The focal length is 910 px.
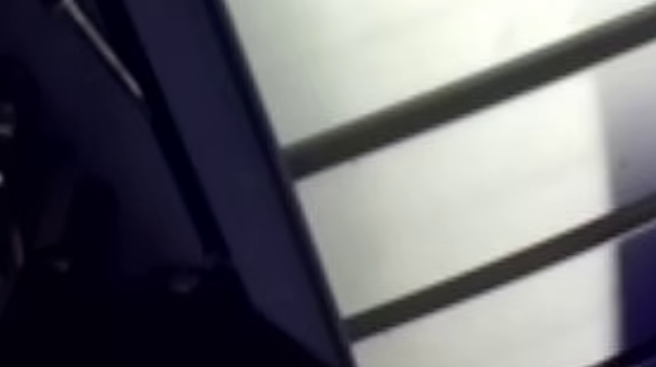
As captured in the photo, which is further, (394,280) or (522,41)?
(394,280)

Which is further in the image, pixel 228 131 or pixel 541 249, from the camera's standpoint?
pixel 541 249

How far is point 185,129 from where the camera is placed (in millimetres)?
155

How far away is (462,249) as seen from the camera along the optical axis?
0.214 m

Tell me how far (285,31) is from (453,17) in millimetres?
35

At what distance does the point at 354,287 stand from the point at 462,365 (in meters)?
0.043

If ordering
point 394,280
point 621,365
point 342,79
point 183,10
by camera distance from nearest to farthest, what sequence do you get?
point 183,10, point 342,79, point 394,280, point 621,365

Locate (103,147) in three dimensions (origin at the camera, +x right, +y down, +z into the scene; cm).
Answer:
(-4.5, -0.7, 17.8)

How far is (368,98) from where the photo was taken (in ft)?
0.620

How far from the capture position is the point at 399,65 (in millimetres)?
187

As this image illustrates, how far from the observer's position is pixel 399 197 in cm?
20.4

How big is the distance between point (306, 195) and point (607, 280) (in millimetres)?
88

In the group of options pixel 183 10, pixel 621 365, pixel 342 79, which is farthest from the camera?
pixel 621 365

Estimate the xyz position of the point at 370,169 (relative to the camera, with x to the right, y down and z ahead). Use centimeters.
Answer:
(0.9, -0.3, 19.9)

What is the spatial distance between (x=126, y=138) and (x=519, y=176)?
0.295 feet

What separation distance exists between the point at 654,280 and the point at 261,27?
0.428ft

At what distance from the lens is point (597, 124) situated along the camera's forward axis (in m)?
0.205

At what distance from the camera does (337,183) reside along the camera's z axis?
0.653 feet

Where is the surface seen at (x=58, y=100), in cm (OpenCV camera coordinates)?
(-5.2, -1.6, 17.1)

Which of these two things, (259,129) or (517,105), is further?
(517,105)

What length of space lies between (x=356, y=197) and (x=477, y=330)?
0.055 metres

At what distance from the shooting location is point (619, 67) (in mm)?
199

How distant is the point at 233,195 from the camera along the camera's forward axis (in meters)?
0.163
